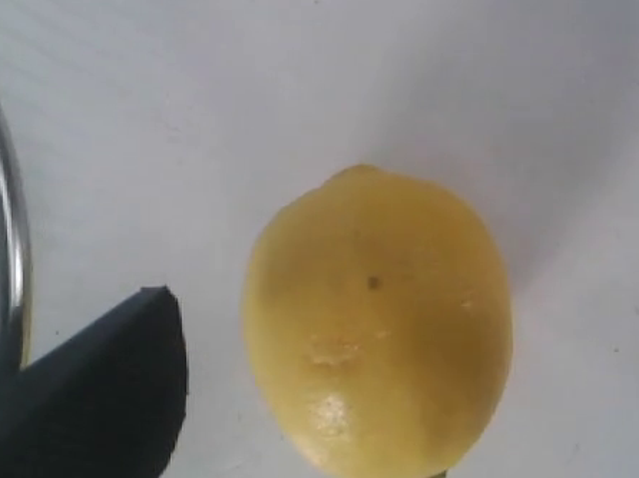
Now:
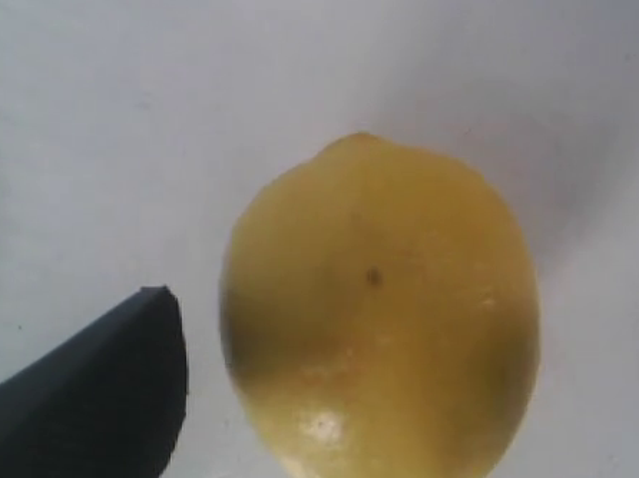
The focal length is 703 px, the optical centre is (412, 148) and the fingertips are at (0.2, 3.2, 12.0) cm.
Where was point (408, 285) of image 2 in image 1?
[402, 290]
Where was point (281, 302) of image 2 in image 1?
[295, 305]
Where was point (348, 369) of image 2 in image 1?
[352, 359]
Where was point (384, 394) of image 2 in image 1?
[382, 379]
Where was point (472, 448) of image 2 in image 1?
[454, 427]
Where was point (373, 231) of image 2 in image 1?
[372, 245]
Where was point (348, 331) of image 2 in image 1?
[352, 328]
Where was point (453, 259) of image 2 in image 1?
[439, 268]
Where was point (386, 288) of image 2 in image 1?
[383, 292]
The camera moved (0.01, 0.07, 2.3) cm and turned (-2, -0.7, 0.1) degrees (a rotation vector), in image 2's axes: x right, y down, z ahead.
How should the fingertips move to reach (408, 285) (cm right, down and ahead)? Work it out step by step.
Same point in image 1: (402, 290)
Lens distortion: small
Without the rotation = (402, 290) rotated by (2, 0.7, -0.1) degrees = (411, 265)
Shift in y = 265 - 285 = -20 px
Pixels from centre = 265 - 148 = 117 px
Depth = (focal length × move down - pixels from centre × move ahead) / shift = (703 × 0.07 - 117 × 2.3) / (-20) = (49.21 - 269.1) / (-20) = -219.89 / (-20) = 11.0 cm
Right of the camera = (x - centre x) × depth / focal length = (408 - 412) × 11.0 / 703 = -0.1 cm
Down from the camera = (y - centre y) × depth / focal length = (285 - 148) × 11.0 / 703 = 2.1 cm
From the fingertips = (right, down, depth) - fingertips = (-0.1, 2.1, 11.0) - (0.2, 3.2, 12.0) = (-0.3, -1.1, -1.0) cm
Between the fingers? maybe
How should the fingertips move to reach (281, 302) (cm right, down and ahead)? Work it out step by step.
Same point in image 1: (295, 305)
Lens distortion: small
Without the rotation = (295, 305) rotated by (2, 0.7, -0.1) degrees = (305, 279)
Shift in x = 305 - 281 = 24 px
Pixels from centre = 305 - 412 = -107 px
Depth = (focal length × move right - pixels from centre × move ahead) / shift = (703 × 0.01 - (-107) × 2.3) / 24 = (7.03 - (-246.1)) / 24 = 253.13 / 24 = 10.5 cm
Right of the camera = (x - centre x) × depth / focal length = (281 - 412) × 10.5 / 703 = -2.0 cm
Down from the camera = (y - centre y) × depth / focal length = (302 - 148) × 10.5 / 703 = 2.3 cm
From the fingertips = (right, down, depth) - fingertips = (-2.0, 2.3, 10.5) - (0.2, 3.2, 12.0) = (-2.2, -0.9, -1.5) cm
Between the fingers? maybe
